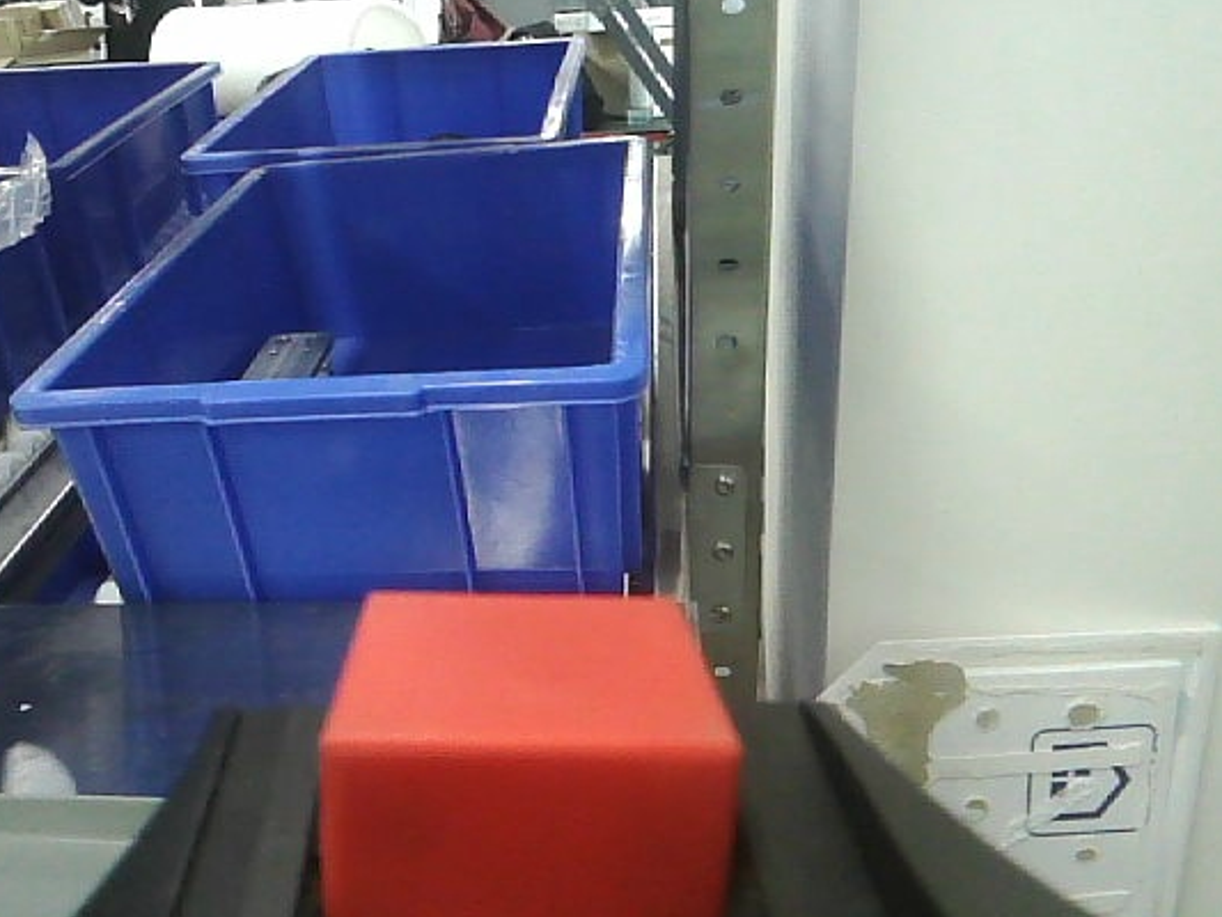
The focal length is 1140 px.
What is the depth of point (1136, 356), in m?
0.748
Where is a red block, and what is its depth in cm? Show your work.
Pixel: (530, 755)
Edge pixels: (322, 828), (732, 828)
Size in the image = 732 − 322 = 410 px
Physical size ≈ 3.1 cm
Distance from the camera = focal length × physical size / size in the image = 1140 × 3.1 / 410 = 8.6 cm
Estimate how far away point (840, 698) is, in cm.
84.7
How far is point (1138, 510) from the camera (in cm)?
78.6
